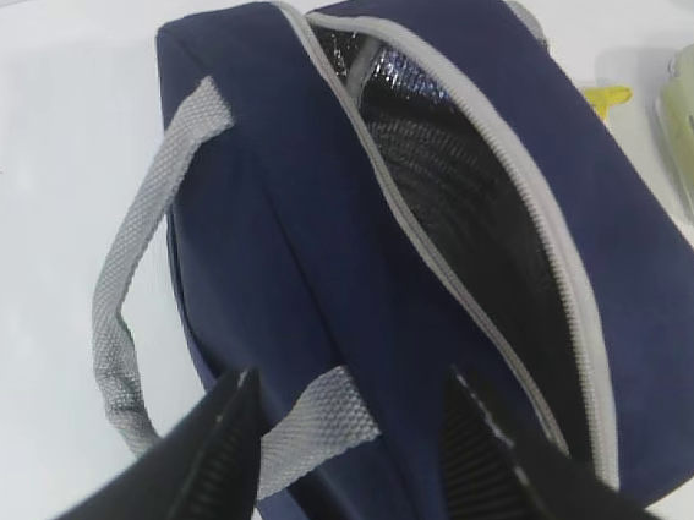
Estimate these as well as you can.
- How far away from the viewer does the spot at pixel x=185, y=234 sit? Answer in a sentence.
- From where the picture was taken, the spot at pixel x=185, y=234 is about 21.5 cm away.
- Looking from the camera, how much further away is the spot at pixel x=426, y=7 than the grey handle @ x=315, y=425? Answer in a sentence.
- Subtracting the depth of the grey handle @ x=315, y=425 from that of the spot at pixel x=426, y=7 gives 6.0 cm.
- Give the depth of the spot at pixel x=563, y=167 relative to the camera. Answer in a sentence.
- The range from the camera to the spot at pixel x=563, y=167 is 17.9 cm.
- what is distance of the spot at pixel x=329, y=181 to the camera
Answer in a sentence.
- In this image, the depth of the spot at pixel x=329, y=181 is roughly 18.2 cm.
- From the camera, how far is the spot at pixel x=186, y=83? Answer in a sentence.
- The spot at pixel x=186, y=83 appears at a camera distance of 20.1 cm.
- Need the farther of the spot at pixel x=11, y=288 and the spot at pixel x=181, y=218 from the camera. Answer in a sentence.
- Looking at the spot at pixel x=11, y=288 and the spot at pixel x=181, y=218, the one further back is the spot at pixel x=11, y=288.
- Give me the direct distance from the grey handle @ x=315, y=425 to the spot at pixel x=185, y=234. Answer in a sentence.
- Measured in 3D, the distance from the grey handle @ x=315, y=425 to the spot at pixel x=185, y=234 is 9.3 cm.
